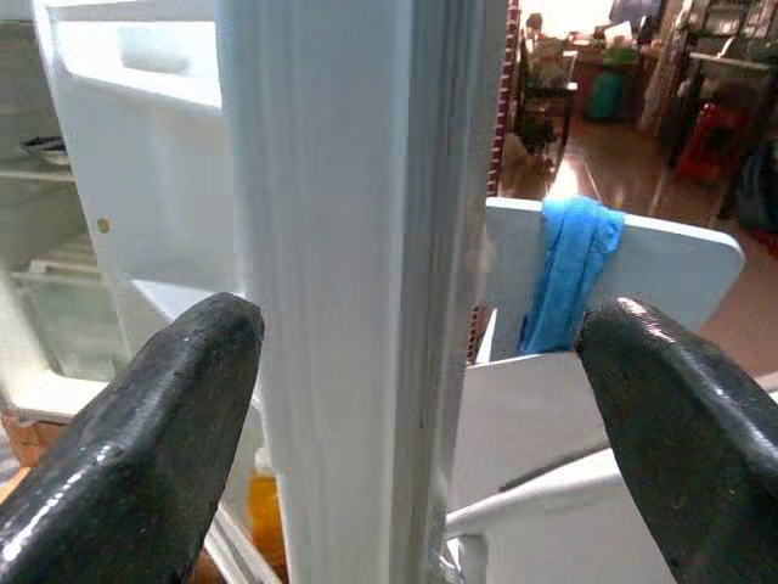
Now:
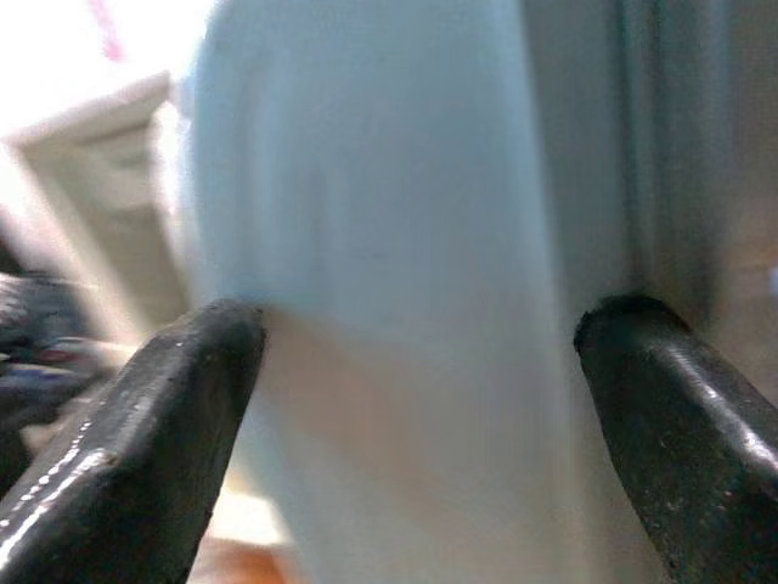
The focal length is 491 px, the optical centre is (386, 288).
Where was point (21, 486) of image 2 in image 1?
on the gripper
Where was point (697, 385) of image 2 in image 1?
on the gripper
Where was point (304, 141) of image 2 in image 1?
out of view
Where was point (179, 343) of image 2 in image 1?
on the gripper
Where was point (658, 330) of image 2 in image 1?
on the gripper
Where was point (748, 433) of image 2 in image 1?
on the gripper
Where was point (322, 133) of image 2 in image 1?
out of view
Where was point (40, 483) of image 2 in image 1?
on the gripper
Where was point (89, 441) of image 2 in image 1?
on the gripper
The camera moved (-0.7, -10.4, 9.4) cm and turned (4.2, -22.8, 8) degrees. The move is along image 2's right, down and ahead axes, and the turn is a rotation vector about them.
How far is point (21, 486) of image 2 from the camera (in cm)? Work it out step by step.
Match in image 1: it moves with the camera, so can't triangulate
Depth by eye ≈ 5.4 cm
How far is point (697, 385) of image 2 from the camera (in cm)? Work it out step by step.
Match in image 1: it moves with the camera, so can't triangulate
Depth by eye ≈ 6.6 cm
